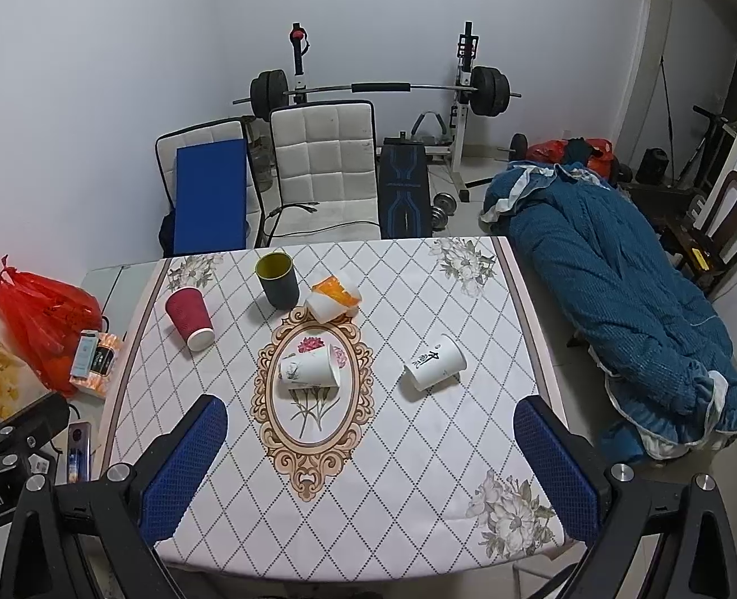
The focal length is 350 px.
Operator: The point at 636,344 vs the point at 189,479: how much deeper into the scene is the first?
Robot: ~877 millimetres
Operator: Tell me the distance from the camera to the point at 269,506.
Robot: ~473 millimetres
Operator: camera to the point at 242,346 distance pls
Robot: ~665 millimetres
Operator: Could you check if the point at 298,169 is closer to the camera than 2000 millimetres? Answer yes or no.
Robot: Yes
